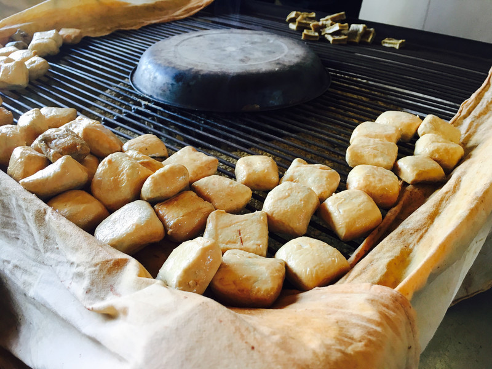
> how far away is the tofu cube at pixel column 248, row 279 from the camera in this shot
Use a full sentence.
From where the picture was taken, the tofu cube at pixel column 248, row 279 is about 280 mm away.
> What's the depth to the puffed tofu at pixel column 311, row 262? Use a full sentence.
In this image, the depth of the puffed tofu at pixel column 311, row 262 is roughly 296 mm.
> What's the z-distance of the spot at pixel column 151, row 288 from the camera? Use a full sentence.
In camera coordinates, the spot at pixel column 151, row 288 has a depth of 250 mm.
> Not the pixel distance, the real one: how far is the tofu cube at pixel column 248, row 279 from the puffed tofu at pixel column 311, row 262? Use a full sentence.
In the real scene, the tofu cube at pixel column 248, row 279 and the puffed tofu at pixel column 311, row 262 are separated by 41 mm, point to point.
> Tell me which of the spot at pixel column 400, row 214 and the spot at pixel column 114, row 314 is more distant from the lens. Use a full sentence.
In this photo, of the spot at pixel column 400, row 214 and the spot at pixel column 114, row 314, the more distant one is the spot at pixel column 400, row 214.
